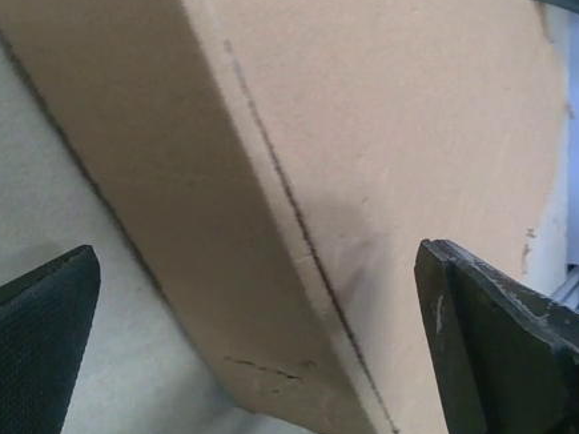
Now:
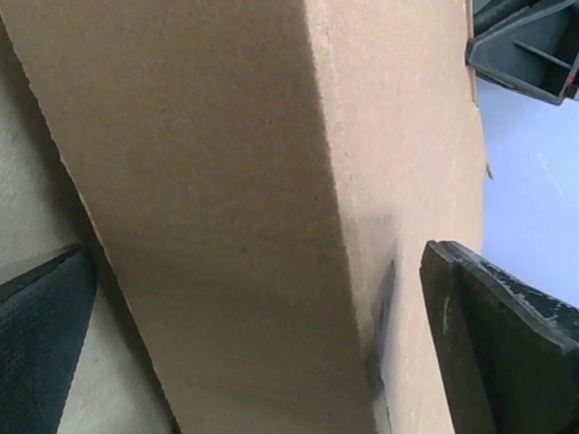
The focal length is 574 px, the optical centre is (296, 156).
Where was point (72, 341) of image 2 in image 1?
on the gripper
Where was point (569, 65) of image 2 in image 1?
out of view
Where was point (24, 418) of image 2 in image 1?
on the gripper
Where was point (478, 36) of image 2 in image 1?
out of view
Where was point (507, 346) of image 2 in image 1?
on the gripper
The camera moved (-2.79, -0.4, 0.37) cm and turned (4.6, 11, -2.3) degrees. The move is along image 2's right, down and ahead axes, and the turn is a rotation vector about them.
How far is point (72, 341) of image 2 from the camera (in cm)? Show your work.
In image 1: it moves with the camera, so can't triangulate
Depth by eye ≈ 12.8 cm
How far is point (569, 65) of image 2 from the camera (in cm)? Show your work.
In image 1: out of view, so can't triangulate
Depth by eye ≈ 36.8 cm
